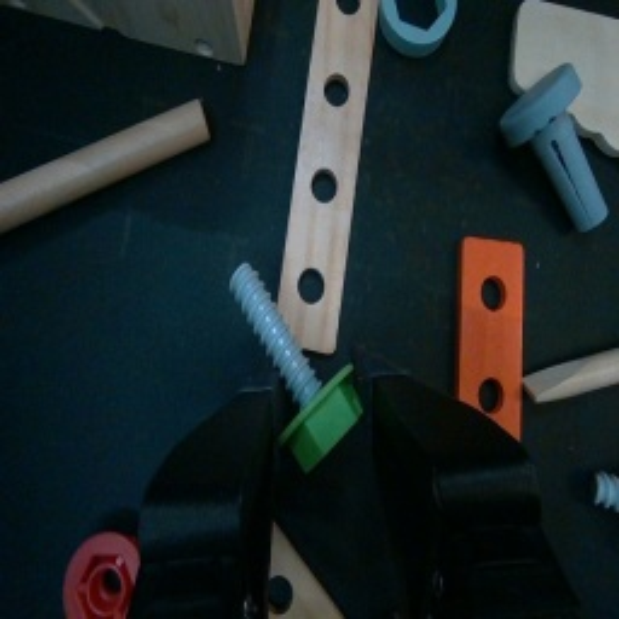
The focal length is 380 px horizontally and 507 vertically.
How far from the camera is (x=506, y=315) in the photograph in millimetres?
124

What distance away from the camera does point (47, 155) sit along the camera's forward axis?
0.127 metres

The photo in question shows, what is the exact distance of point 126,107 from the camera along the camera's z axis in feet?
0.423
